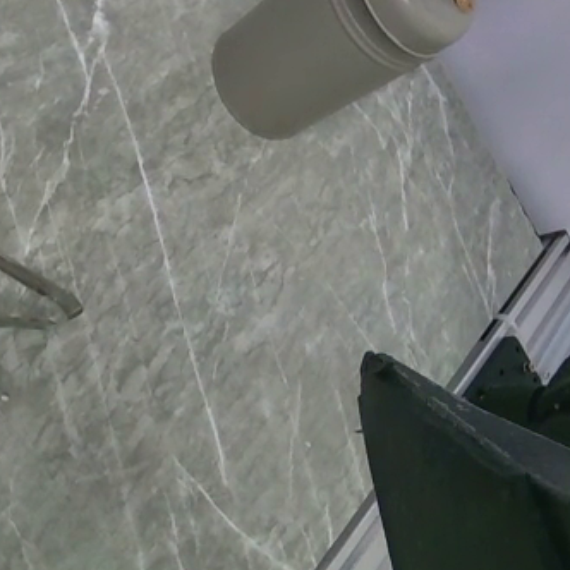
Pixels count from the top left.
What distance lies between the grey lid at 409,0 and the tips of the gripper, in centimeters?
Approx. 36.4 centimeters.

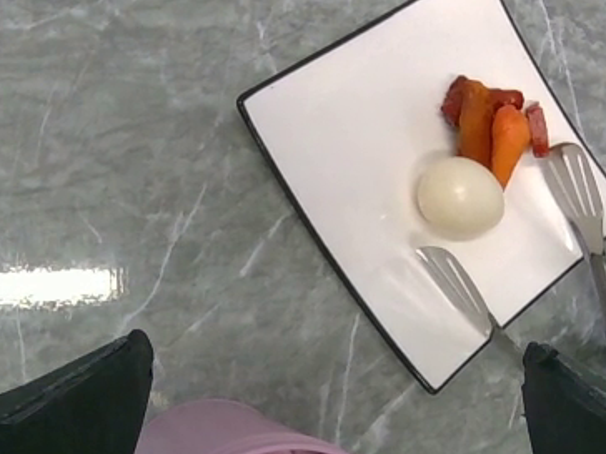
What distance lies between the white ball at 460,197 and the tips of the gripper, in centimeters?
Approx. 27.4 centimeters.

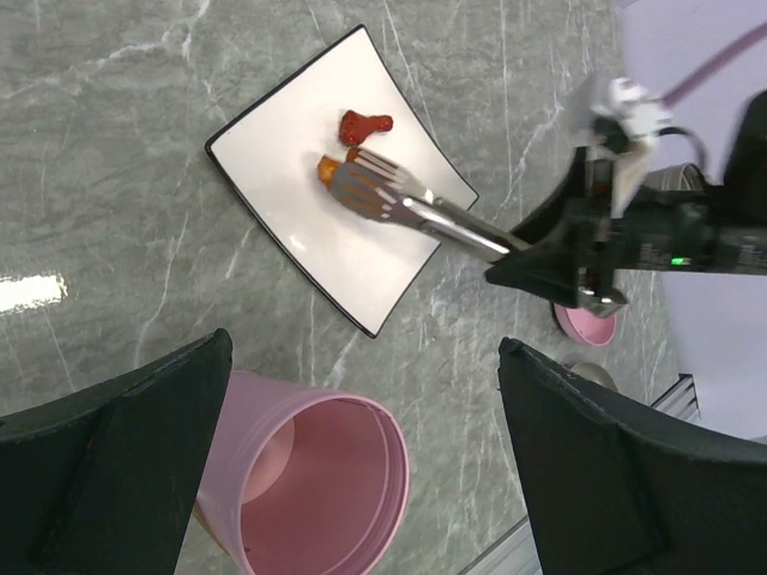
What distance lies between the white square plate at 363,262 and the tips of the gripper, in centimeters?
Approx. 29.2 centimeters.

